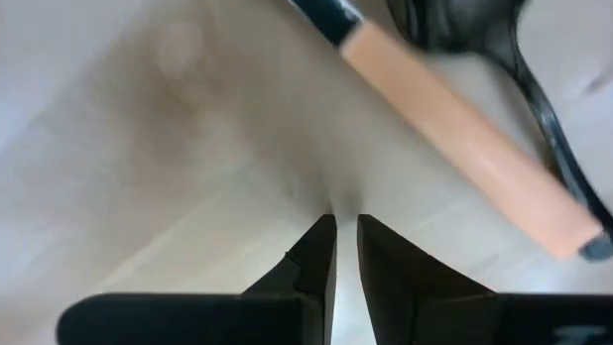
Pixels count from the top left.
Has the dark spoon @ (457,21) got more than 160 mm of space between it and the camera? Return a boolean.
False
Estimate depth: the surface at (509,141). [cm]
Approx. 9 cm
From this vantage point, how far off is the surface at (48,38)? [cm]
Approx. 7 cm
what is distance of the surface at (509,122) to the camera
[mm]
Approx. 100 mm
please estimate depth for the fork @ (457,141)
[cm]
Approx. 9 cm
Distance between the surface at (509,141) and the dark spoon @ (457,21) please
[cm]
Approx. 4 cm
